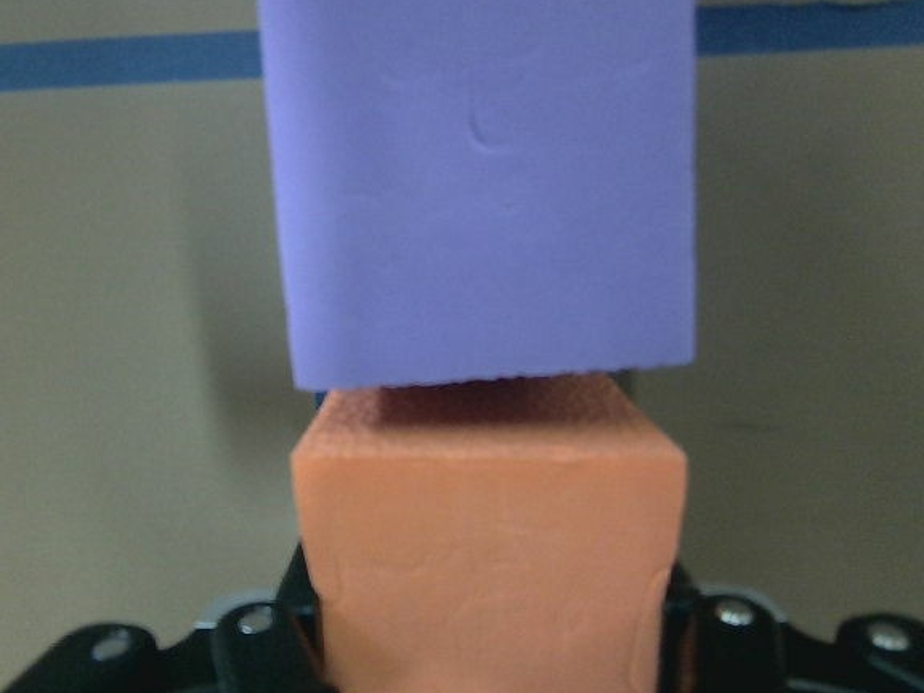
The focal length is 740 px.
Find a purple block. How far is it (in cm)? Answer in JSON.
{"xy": [483, 174], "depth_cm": 9.7}
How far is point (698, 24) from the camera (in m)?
0.159
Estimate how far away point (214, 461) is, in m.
0.176
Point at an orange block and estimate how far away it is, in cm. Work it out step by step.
Position in the image: (491, 576)
Opposite edges: (307, 562), (674, 562)
Size in the image = 674 - 307 = 367 px
Real size ≈ 5.6 cm
Distance = focal length * real size / size in the image = 740 * 5.6 / 367 = 11.3 cm
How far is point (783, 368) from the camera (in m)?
0.169
